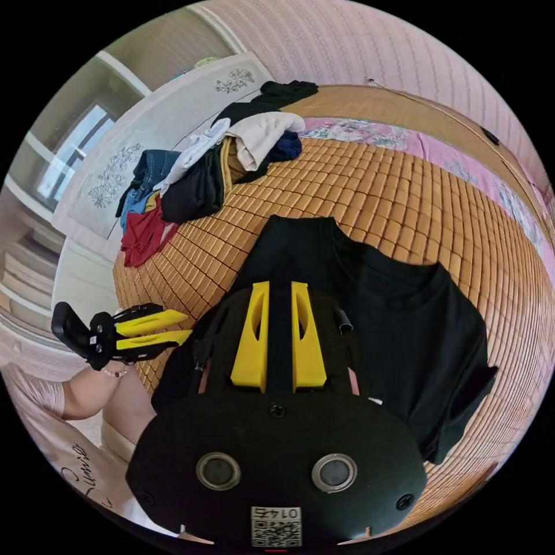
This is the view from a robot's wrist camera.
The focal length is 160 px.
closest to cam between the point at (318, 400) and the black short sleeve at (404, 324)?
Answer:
The point at (318, 400)
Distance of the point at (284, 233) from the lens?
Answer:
Roughly 26.5 cm
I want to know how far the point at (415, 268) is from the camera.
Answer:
Roughly 17.7 cm
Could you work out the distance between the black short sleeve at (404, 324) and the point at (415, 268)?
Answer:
Roughly 8.0 cm
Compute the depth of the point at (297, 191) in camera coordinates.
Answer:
Roughly 29.7 cm
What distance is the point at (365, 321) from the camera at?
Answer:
Roughly 18.5 cm
